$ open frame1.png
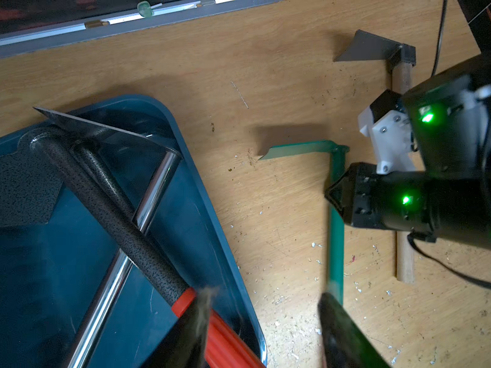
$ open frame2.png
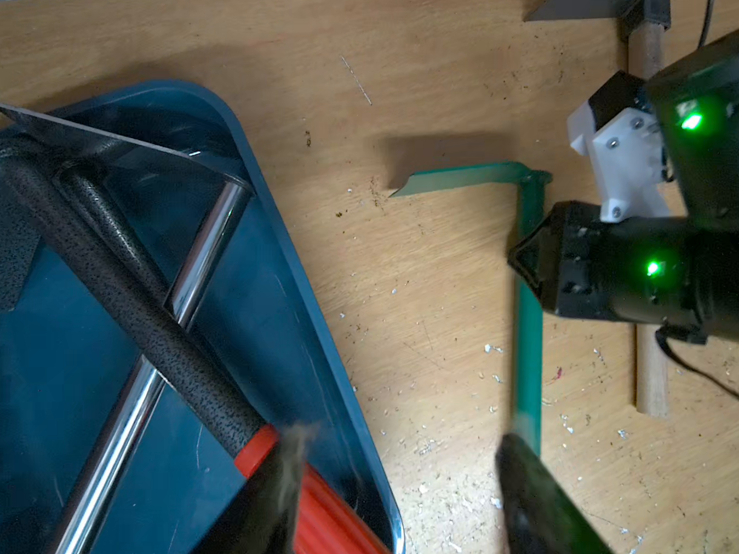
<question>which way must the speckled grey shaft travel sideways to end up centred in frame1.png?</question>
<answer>right</answer>
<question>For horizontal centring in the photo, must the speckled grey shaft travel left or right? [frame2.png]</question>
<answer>right</answer>
